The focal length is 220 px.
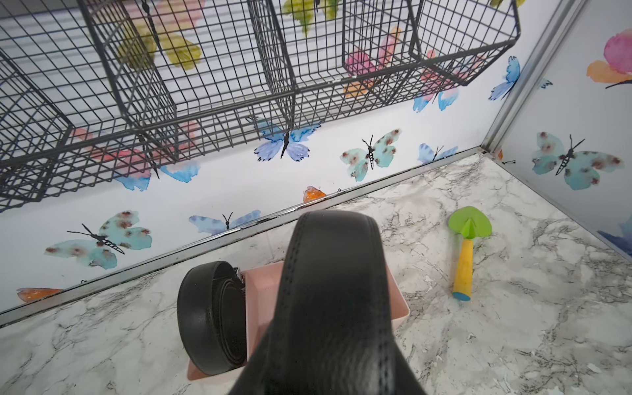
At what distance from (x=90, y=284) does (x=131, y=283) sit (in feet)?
0.252

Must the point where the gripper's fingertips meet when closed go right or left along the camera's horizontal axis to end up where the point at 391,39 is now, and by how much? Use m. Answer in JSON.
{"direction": "right", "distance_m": 0.114}

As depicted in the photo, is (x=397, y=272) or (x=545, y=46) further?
(x=545, y=46)

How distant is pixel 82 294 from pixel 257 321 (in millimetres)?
335

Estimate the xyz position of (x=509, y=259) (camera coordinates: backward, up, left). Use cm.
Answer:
(-41.4, -10.2, -35.8)

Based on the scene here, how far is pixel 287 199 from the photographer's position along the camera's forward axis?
50.9 centimetres

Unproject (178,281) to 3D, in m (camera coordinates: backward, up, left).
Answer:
(-0.408, -0.138, 0.259)

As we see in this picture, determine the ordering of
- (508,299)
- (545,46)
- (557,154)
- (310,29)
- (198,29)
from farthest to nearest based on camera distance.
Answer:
(557,154)
(545,46)
(508,299)
(310,29)
(198,29)

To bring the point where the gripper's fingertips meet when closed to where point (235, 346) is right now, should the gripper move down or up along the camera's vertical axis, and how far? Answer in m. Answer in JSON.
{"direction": "down", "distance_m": 0.120}

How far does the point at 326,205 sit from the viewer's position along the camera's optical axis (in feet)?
1.686

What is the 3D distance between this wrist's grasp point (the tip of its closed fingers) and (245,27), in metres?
0.323

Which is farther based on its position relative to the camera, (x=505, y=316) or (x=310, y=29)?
(x=505, y=316)

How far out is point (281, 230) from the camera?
46.9 cm

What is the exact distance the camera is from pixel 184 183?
39.2 centimetres

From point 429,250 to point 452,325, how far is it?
12.4cm

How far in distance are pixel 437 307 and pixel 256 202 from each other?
1.268 feet

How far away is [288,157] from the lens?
0.442 metres

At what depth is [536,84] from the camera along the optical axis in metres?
0.518

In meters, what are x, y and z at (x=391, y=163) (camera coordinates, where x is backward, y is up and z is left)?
(-0.561, 0.089, -0.183)

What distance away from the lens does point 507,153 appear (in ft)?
2.013

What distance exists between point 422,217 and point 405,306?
0.753 feet

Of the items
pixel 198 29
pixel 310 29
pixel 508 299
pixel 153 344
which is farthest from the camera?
pixel 508 299

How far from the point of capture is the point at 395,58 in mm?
349

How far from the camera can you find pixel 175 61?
0.893 feet

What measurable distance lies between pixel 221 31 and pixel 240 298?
33.3cm

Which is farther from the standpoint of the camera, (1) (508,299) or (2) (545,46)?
(2) (545,46)

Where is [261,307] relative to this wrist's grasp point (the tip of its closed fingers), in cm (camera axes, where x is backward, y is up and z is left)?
(-27.8, -11.8, 9.7)
